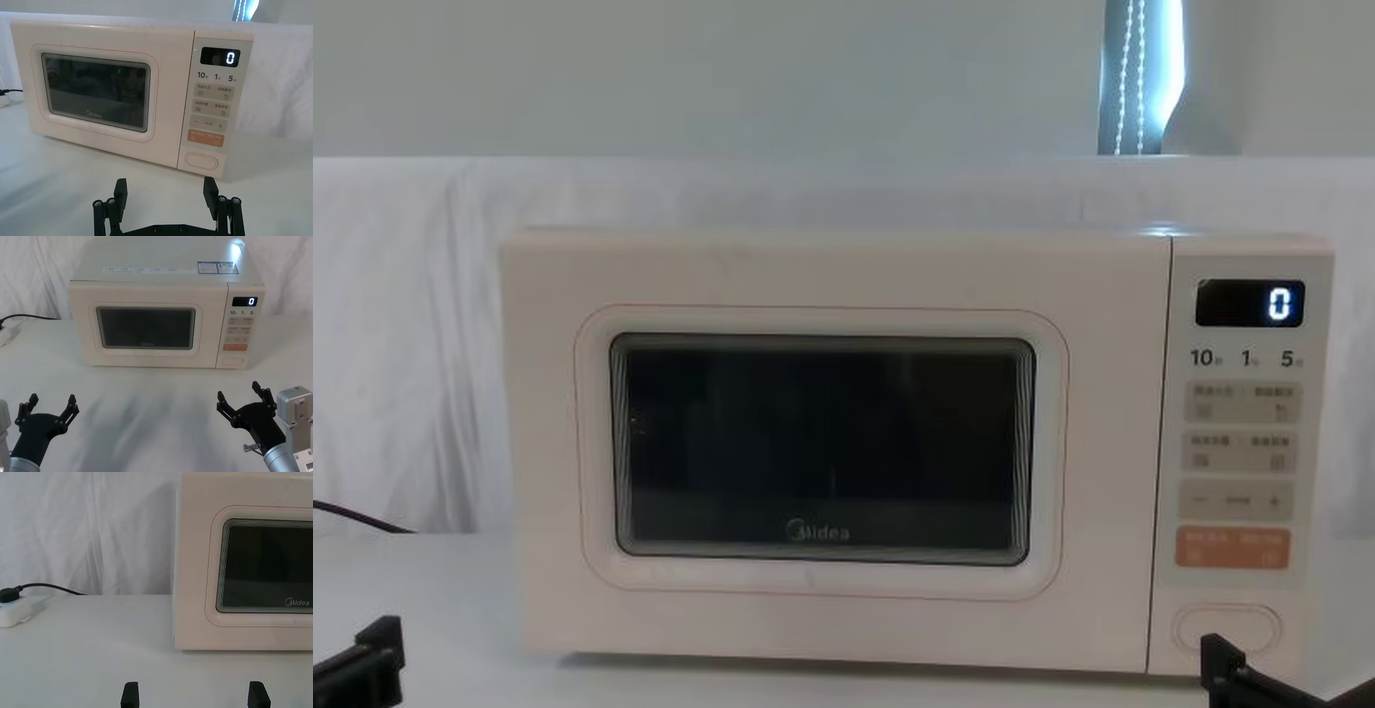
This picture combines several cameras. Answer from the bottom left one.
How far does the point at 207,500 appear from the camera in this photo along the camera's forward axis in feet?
1.05

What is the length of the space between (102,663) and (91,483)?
397 mm

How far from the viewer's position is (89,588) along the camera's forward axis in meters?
0.69

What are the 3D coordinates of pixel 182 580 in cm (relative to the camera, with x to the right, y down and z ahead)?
(3.4, -1.2, 35.9)

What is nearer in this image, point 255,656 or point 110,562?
point 255,656

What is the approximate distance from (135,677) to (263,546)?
0.765ft

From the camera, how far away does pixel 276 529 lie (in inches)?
13.23

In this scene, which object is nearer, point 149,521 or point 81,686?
point 81,686

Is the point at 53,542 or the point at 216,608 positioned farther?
the point at 53,542

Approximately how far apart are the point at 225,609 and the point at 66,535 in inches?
16.76

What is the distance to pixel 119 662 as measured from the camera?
400 mm

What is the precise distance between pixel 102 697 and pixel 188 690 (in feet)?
0.33

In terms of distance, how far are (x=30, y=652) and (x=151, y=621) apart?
0.652 ft

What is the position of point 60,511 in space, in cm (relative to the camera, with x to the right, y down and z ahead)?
(-20.7, -17.0, 62.9)

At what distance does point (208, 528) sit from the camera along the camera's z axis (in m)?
0.33

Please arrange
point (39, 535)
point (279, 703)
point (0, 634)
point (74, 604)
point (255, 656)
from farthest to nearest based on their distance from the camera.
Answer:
point (39, 535) → point (74, 604) → point (0, 634) → point (255, 656) → point (279, 703)

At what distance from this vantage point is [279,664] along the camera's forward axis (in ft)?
1.26

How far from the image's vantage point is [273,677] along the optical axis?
35.9cm

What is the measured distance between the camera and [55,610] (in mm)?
560

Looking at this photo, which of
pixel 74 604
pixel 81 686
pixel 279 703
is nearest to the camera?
pixel 279 703

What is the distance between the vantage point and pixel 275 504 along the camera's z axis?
320mm

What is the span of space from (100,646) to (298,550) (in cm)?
31.4

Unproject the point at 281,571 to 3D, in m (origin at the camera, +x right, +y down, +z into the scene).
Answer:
(0.163, -0.024, 0.358)
